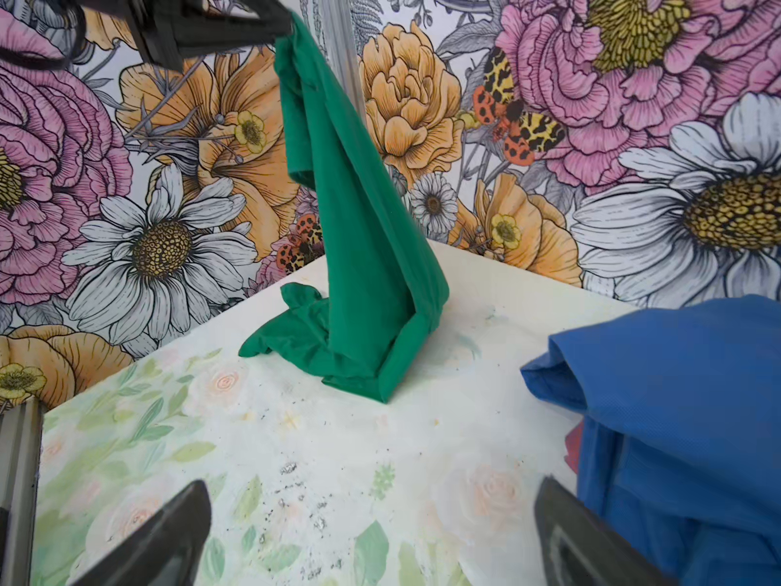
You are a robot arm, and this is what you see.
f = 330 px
To reach the big blue cloth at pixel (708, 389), the hand has to go right.
The forward distance from the fingertips along the tool axis to the green fabric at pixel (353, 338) is 0.246 meters.
The remaining forward travel before the fingers are even with the big blue cloth is 0.095 meters.
The lateral move that lines the hand up with the green fabric is 0.017 meters to the left.
